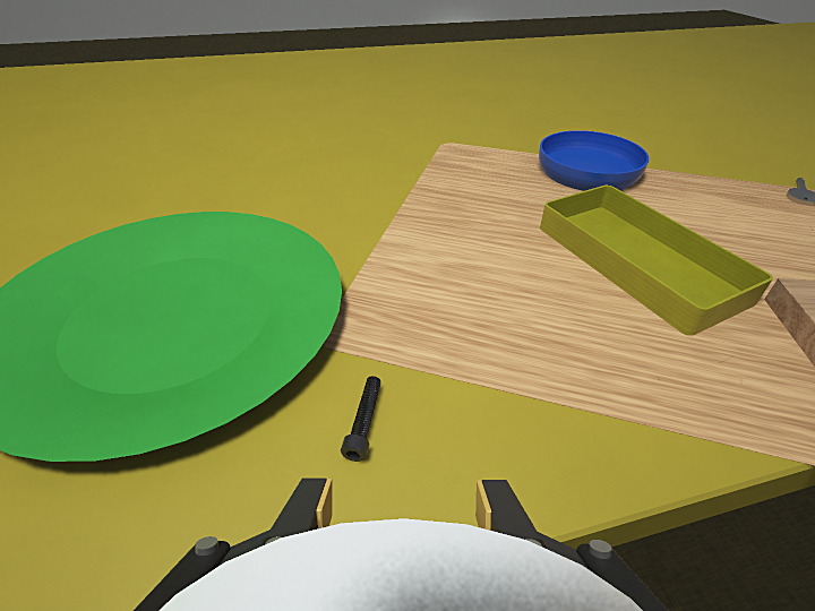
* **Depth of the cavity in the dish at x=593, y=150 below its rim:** 0.017 meters
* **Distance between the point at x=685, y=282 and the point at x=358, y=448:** 0.251 meters
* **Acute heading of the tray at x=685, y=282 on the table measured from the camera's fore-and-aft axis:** 28°
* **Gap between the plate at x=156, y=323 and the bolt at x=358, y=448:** 0.030 meters
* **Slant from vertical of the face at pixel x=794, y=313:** 0°
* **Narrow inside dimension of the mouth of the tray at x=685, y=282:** 0.066 meters
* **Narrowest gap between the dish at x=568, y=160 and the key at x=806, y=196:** 0.121 meters
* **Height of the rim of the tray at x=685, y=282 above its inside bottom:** 0.020 meters
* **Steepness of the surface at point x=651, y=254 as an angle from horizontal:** 0°
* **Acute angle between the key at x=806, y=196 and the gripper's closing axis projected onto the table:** 62°
